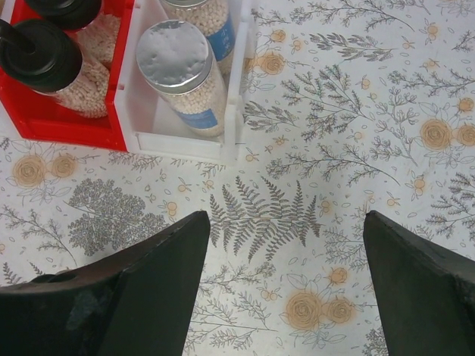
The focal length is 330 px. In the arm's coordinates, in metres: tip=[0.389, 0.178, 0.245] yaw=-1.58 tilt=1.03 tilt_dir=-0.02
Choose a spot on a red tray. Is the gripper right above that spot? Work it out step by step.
Red tray: pixel (45, 121)
Spot straight below the gripper: (286, 224)
Offset right in the picture: about -0.261 m
Offset up in the picture: about 0.112 m
Picture right, in the arm's axes = (cos(yaw), sin(yaw)) = (cos(-1.58), sin(-1.58)) = (-0.009, -1.000)
Picture up, in the arm's axes = (-sin(yaw), cos(yaw)) = (1.000, -0.009)
Move = offset right * picture right + offset up * picture up = -0.261 * (-0.009, -1.000) + 0.112 * (1.000, -0.009) = (0.114, 0.260) m
Target = tip + move = (0.389, 0.178) + (0.114, 0.260) = (0.503, 0.438) m
Distance to move = sqrt(0.114^2 + 0.260^2) = 0.284 m
Lined up (within 0.02 m)? 0.284 >= 0.02, so no
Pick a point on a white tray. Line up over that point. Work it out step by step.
White tray: pixel (145, 138)
Spot straight below the gripper: (286, 224)
Offset right in the picture: about -0.150 m
Offset up in the picture: about 0.093 m
Picture right, in the arm's axes = (cos(yaw), sin(yaw)) = (cos(-1.58), sin(-1.58)) = (-0.009, -1.000)
Picture up, in the arm's axes = (-sin(yaw), cos(yaw)) = (1.000, -0.009)
Move = offset right * picture right + offset up * picture up = -0.150 * (-0.009, -1.000) + 0.093 * (1.000, -0.009) = (0.094, 0.149) m
Target = tip + move = (0.389, 0.178) + (0.094, 0.149) = (0.483, 0.327) m
Distance to move = sqrt(0.094^2 + 0.149^2) = 0.176 m
Already lined up (within 0.02 m)? 0.176 >= 0.02, so no
